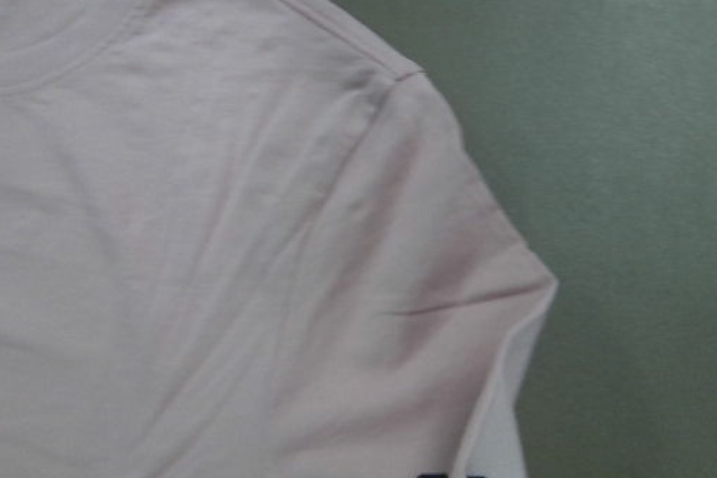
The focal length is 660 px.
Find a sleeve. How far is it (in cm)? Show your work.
Location: (421, 297)
Edge pixels: (295, 281), (546, 309)
Size in pixels = sqrt((546 - 295)**2 + (309 - 281)**2) = 253 px
True size ~ 9.2 cm
Depth = focal length * true size / size in pixels = 660 * 9.2 / 253 = 24.0 cm
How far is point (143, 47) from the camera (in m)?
0.29
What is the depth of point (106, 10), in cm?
29.4
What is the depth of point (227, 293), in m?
0.25
